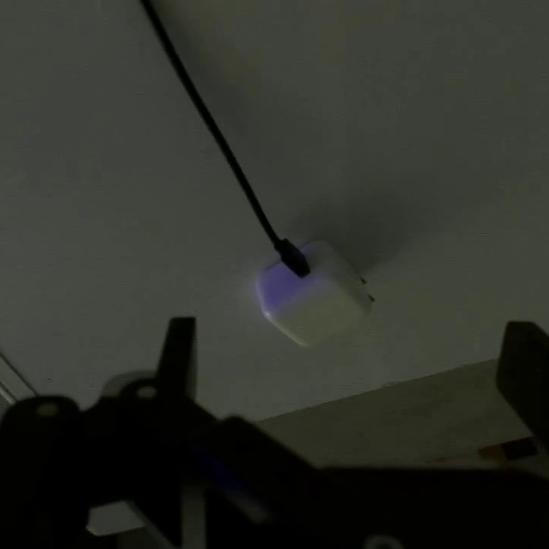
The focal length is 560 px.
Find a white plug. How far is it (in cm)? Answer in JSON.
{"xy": [314, 303], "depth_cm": 28.1}
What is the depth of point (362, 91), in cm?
23.0
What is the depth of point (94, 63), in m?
0.203
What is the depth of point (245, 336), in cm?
33.5
